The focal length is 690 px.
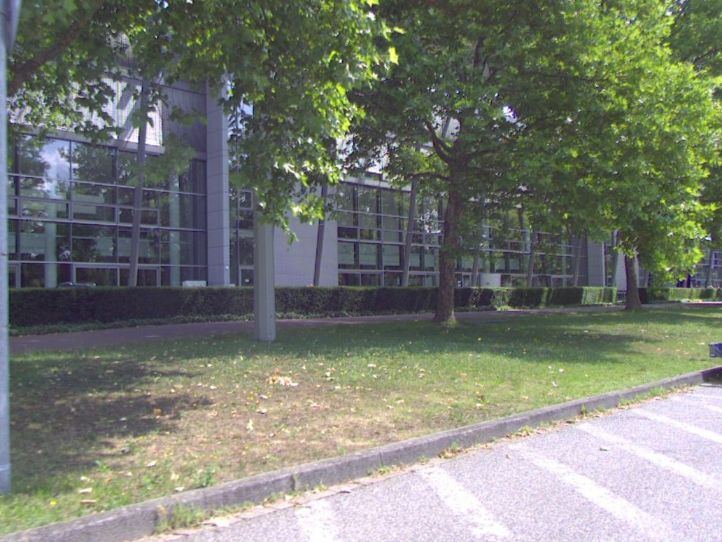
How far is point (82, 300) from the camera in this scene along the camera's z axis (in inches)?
782

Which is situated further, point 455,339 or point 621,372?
point 455,339

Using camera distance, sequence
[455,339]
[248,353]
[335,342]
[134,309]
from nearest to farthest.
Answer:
[248,353] → [335,342] → [455,339] → [134,309]

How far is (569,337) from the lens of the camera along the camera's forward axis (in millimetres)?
17702

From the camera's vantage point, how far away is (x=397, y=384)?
955 cm

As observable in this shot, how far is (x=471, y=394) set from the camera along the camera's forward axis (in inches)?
356

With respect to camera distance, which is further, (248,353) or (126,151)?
(126,151)

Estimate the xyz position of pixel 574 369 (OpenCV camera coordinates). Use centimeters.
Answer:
(337, 153, 1187)

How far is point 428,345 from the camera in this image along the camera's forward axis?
14.1 meters

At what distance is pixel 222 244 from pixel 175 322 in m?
16.6

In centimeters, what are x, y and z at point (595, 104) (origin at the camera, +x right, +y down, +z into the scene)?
(488, -341, 1580)

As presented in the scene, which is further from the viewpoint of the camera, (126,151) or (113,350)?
(126,151)

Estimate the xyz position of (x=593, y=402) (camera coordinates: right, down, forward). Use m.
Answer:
(2.70, 1.50, 8.76)

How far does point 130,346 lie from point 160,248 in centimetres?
3024

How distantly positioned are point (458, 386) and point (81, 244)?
29.6 metres

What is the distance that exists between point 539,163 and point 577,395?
23.3 ft

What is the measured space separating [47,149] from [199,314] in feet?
52.4

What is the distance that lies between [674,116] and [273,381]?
427 inches

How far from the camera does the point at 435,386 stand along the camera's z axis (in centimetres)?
949

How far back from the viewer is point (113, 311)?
20.2 m

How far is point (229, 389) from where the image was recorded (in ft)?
29.0

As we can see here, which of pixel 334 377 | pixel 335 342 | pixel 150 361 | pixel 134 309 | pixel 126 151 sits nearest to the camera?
pixel 334 377

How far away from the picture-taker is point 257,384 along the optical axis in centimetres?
927
